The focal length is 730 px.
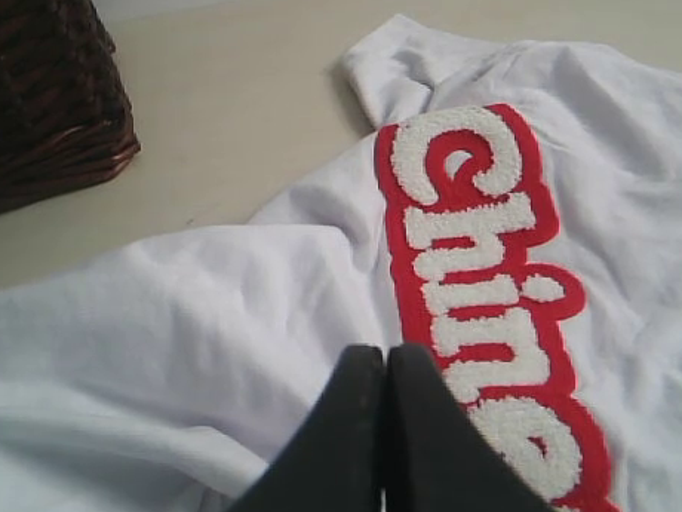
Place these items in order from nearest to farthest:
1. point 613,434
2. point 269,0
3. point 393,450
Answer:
point 393,450
point 613,434
point 269,0

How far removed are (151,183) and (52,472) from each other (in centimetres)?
20.1

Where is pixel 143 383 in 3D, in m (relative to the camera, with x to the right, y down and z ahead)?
(-0.084, 0.054, 0.323)

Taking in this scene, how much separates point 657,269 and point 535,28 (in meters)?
0.26

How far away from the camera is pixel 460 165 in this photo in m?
0.41

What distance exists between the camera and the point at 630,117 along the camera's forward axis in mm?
423

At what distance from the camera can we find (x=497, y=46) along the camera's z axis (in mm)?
521

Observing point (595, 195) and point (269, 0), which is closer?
point (595, 195)

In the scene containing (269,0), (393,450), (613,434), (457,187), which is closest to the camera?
(393,450)

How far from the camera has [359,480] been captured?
3.16 inches

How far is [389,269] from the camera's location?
366 mm

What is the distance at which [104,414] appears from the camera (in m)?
0.32

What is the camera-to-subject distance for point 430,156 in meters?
0.42

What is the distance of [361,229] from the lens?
394mm

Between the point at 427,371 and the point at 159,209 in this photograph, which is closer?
the point at 427,371

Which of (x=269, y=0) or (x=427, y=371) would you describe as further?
(x=269, y=0)

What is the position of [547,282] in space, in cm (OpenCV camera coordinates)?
(9.9, 1.3, 34.6)

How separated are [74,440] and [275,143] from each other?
23.0cm

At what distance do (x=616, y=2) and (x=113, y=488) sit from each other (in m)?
0.48

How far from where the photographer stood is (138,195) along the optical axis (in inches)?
17.94

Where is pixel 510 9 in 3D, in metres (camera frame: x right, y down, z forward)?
(0.135, -0.195, 0.562)

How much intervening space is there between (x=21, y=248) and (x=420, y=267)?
9.20 inches

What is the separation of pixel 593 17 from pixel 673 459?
1.211ft
